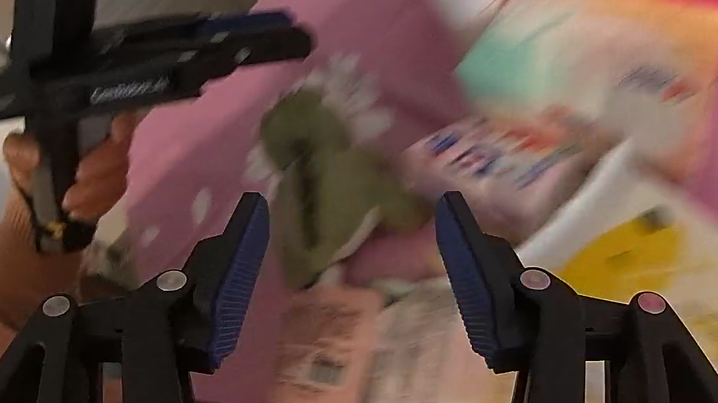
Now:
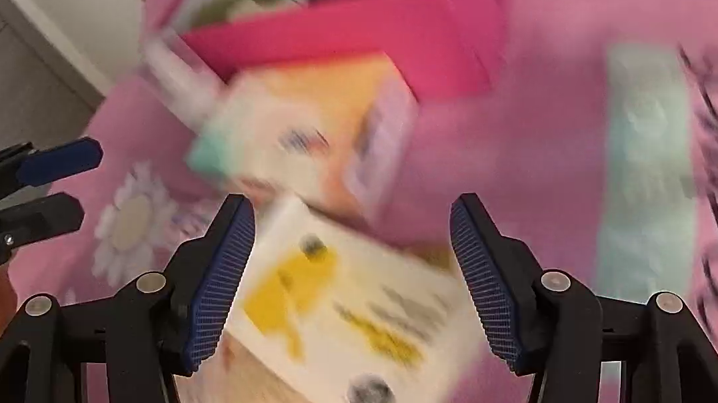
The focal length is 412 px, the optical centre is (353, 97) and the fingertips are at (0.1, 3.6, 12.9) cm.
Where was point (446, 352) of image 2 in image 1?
out of view
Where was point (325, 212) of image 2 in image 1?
[671, 176]
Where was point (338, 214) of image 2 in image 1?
[684, 182]
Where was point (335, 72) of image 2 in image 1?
[670, 9]
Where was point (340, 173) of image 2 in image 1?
[693, 132]
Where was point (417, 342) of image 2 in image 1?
out of view
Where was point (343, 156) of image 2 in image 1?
[698, 113]
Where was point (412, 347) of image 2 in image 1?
out of view
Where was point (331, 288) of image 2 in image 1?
[679, 274]
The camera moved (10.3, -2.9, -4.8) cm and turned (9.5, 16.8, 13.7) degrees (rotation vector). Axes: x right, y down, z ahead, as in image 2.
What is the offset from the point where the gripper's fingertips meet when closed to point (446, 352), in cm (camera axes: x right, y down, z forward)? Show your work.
Same point in image 1: out of view, so can't triangulate
Estimated depth ≈ 12.7 cm
Right of the camera ≈ 3.4 cm
Down from the camera ≈ 9.4 cm
Offset = (right, down, depth) − fingertips = (3.4, 9.4, 12.7) − (0.1, 3.6, 12.9) = (3.3, 5.8, -0.2) cm
If I closed now, would that point be between the fingertips? no
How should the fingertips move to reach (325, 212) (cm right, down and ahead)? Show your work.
Same point in image 1: (671, 176)
Lens distortion: too large to triangulate
Estimated depth ≈ 21.5 cm
Right of the camera ≈ -1.5 cm
Down from the camera ≈ 6.2 cm
Offset = (right, down, depth) − fingertips = (-1.5, 6.2, 21.5) − (0.1, 3.6, 12.9) = (-1.6, 2.6, 8.6) cm
If I closed now, would that point be between the fingertips? no
